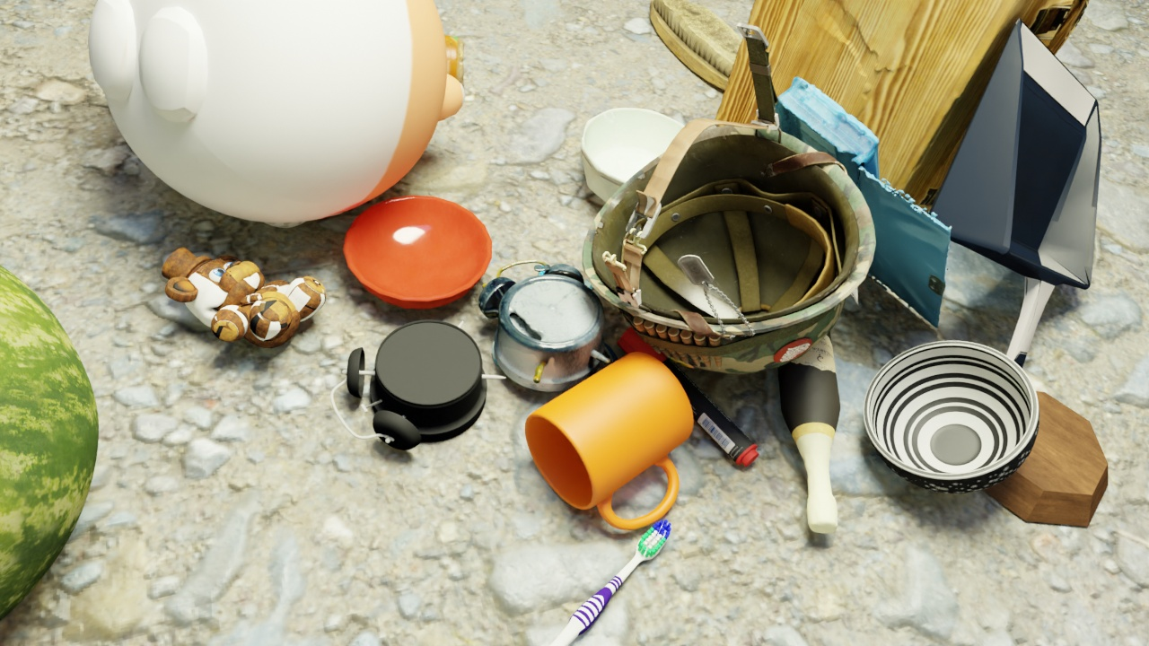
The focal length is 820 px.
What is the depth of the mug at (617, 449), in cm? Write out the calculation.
Opposite edges: (544, 479), (685, 391)
True span ≈ 12.0 cm
Apparent span = √((685 - 544)² + (479 - 391)²) = 166 px
Distance = focal length × true span / apparent span = 820 × 12.0 / 166 = 59.3 cm
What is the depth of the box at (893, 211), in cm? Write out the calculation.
Opposite edges: (780, 94), (942, 298)
True span ≈ 21.8 cm
Apparent span = √((942 - 780)² + (298 - 94)²) = 260 px
Distance = focal length × true span / apparent span = 820 × 21.8 / 260 = 68.8 cm
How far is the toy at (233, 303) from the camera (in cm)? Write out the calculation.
Opposite edges: (162, 266), (321, 306)
True span ≈ 12.6 cm
Apparent span = √((321 - 162)² + (306 - 266)²) = 164 px
Distance = focal length × true span / apparent span = 820 × 12.6 / 164 = 63.0 cm
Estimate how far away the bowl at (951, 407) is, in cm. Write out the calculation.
Opposite edges: (863, 416), (1039, 416)
True span ≈ 13.6 cm
Apparent span = 1039 - 863 = 176 px
Distance = focal length × true span / apparent span = 820 × 13.6 / 176 = 63.4 cm
